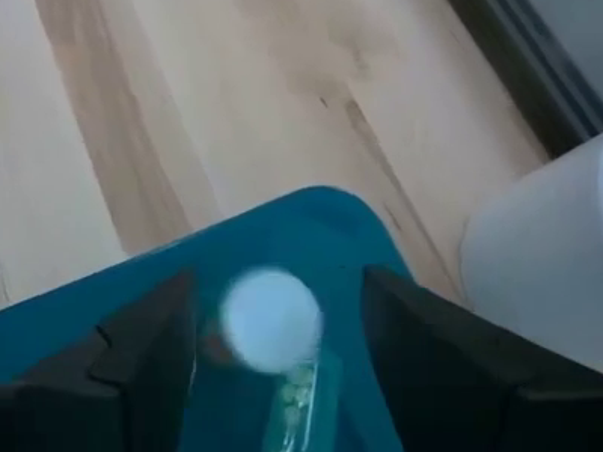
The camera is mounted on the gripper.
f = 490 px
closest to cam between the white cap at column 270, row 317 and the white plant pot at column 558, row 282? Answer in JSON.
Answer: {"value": "white cap"}
